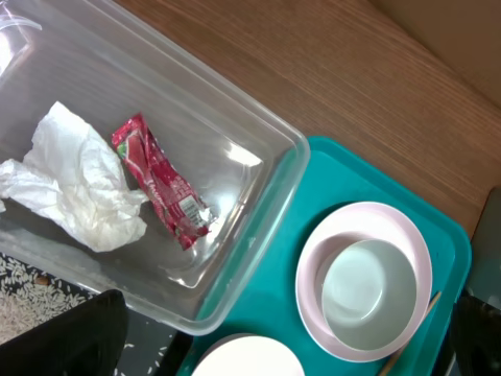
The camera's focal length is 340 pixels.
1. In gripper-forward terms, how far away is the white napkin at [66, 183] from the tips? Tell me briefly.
7.3 inches or so.
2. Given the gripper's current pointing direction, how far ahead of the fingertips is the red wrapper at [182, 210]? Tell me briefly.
8.8 inches along the approach axis.
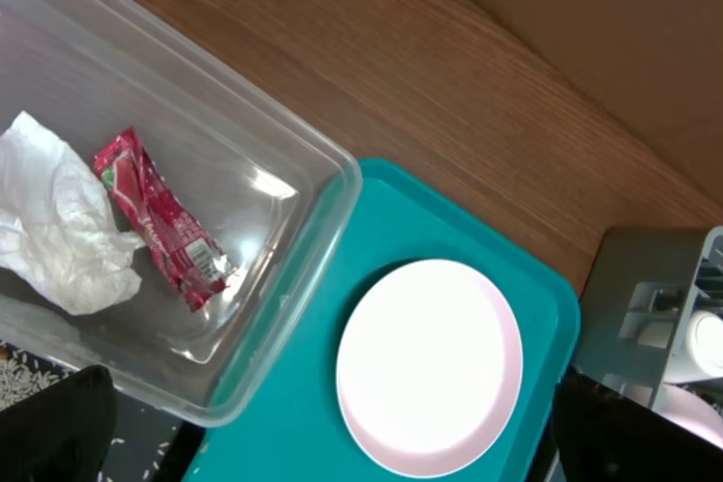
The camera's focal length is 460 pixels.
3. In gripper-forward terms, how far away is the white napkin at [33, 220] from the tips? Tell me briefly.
7.4 inches or so.
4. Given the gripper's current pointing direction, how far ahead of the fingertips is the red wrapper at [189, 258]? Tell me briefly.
8.2 inches along the approach axis.
